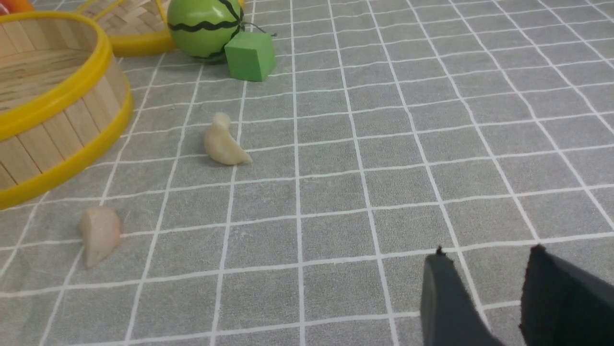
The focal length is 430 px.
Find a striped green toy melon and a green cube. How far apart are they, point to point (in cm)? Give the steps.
Striped green toy melon: at (205, 20), depth ≈ 41.4 cm
Green cube: at (250, 51), depth ≈ 40.8 cm
Gap in the image plane ≈ 5.3 cm
Depth gap = 41.4 − 40.8 = 0.6 cm
Straight-line distance = √(gap in the image plane² + depth gap²) = √(5.3² + 0.6²) = 5.3 cm
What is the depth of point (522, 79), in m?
0.390
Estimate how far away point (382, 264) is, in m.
0.262
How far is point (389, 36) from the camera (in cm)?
47.6
